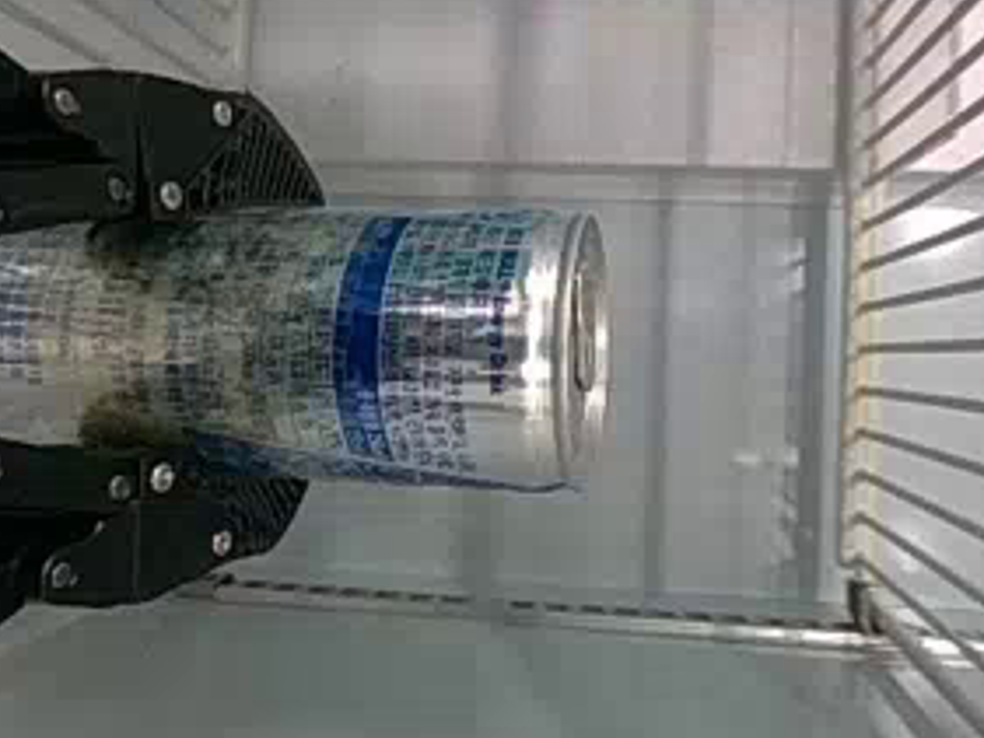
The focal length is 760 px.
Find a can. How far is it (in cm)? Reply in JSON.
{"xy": [306, 344], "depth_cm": 13.1}
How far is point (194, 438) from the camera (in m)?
0.139
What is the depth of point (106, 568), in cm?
11.9
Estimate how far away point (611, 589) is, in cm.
33.3
